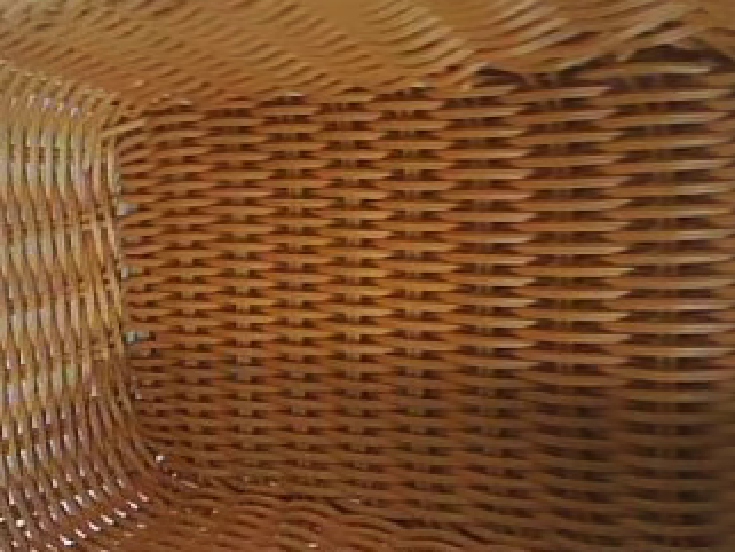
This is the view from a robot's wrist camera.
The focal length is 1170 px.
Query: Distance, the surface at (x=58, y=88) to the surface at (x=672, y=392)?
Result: 20.5 centimeters
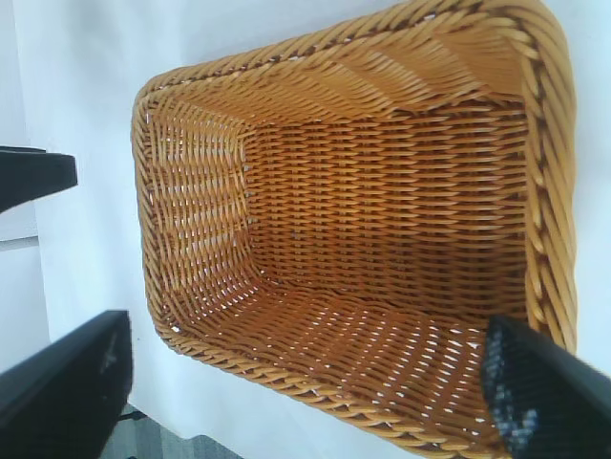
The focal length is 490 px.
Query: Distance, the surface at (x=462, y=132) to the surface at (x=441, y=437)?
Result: 15.7 centimeters
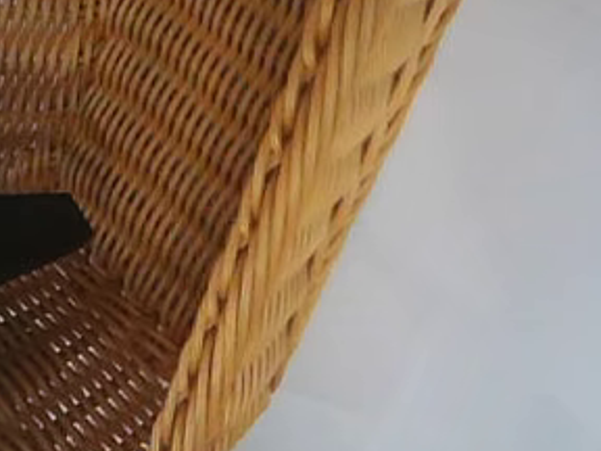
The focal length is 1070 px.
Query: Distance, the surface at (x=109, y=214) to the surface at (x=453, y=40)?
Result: 15.8 centimeters
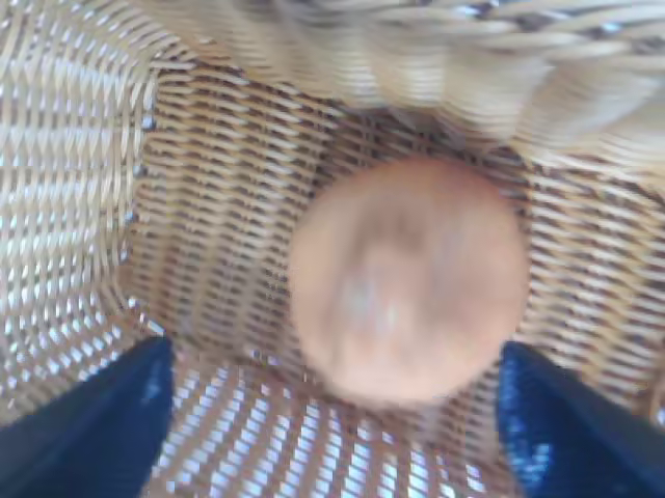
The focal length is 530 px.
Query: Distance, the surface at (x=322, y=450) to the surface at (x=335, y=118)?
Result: 13.2 centimeters
